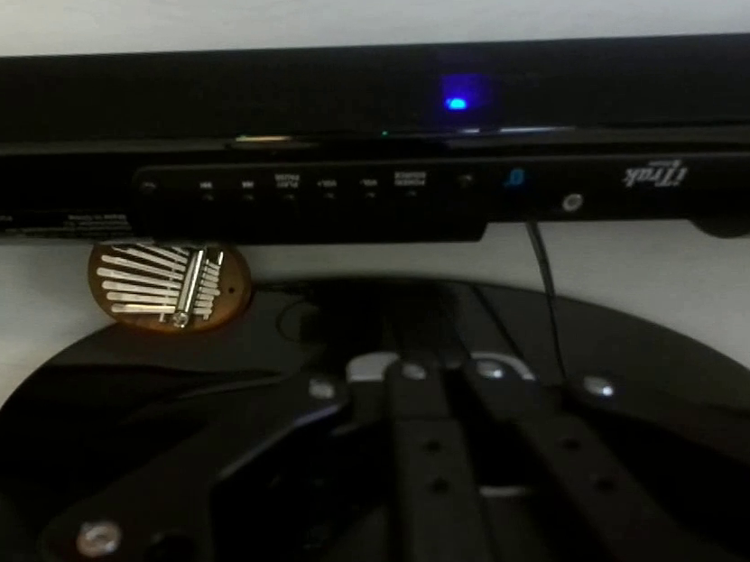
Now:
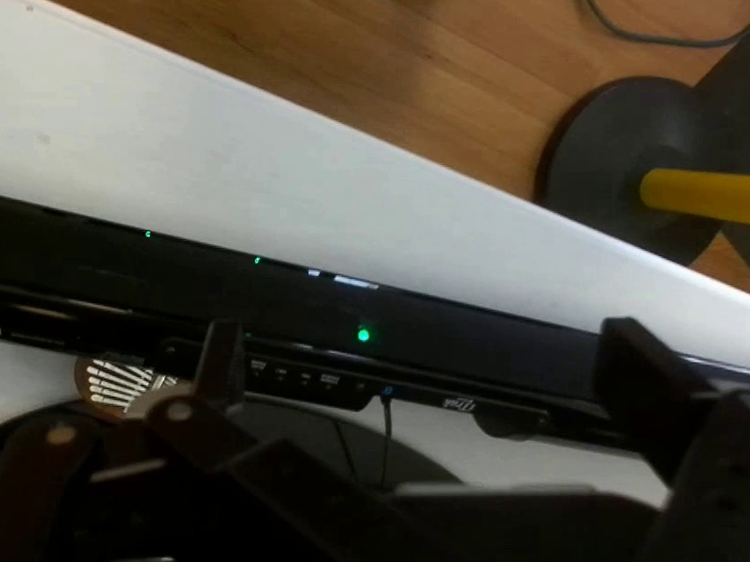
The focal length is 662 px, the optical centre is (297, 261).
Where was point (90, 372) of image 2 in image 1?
[102, 274]
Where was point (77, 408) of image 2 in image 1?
[114, 332]
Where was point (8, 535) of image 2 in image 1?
on the gripper
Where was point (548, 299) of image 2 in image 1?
out of view
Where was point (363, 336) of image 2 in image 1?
[456, 103]
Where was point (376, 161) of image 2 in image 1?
out of view
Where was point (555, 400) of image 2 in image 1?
out of view
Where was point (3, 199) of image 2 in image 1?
out of view
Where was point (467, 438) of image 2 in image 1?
[689, 273]
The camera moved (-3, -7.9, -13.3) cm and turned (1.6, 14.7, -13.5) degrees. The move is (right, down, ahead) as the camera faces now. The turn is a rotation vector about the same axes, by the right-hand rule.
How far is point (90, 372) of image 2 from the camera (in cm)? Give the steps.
In image 1: (102, 274)
Lens distortion: small
Without the rotation = (102, 274) rotated by (-1.6, -14.7, 13.5) degrees = (-100, 222)
Shift in x = -100 - 90 = -190 px
Pixels from centre = -100 - 297 = -397 px
Depth = (focal length × move right - pixels from centre × move ahead) / shift = (662 × (-3) - (-397) × (-13.3)) / (-190) = (-1986 - 5280.1) / (-190) = -7266.1 / (-190) = 38.2 cm
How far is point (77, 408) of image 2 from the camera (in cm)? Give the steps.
In image 1: (114, 332)
Lens distortion: small
Without the rotation = (114, 332) rotated by (-1.6, -14.7, 13.5) degrees = (-103, 288)
Shift in x = -103 - 77 = -180 px
Pixels from centre = -103 - 297 = -400 px
Depth = (focal length × move right - pixels from centre × move ahead) / shift = (662 × (-3) - (-400) × (-13.3)) / (-180) = (-1986 - 5320) / (-180) = -7306 / (-180) = 40.6 cm
